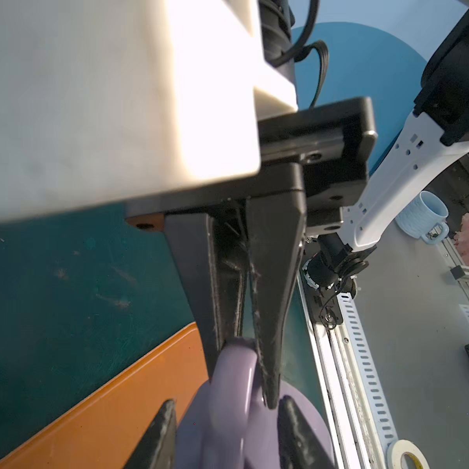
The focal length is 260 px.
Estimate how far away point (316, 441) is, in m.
0.069
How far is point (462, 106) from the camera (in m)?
0.269
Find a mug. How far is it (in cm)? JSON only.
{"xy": [425, 213], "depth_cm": 70.9}
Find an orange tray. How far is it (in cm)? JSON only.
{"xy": [93, 437], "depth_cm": 32.0}
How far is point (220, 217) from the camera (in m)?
0.111
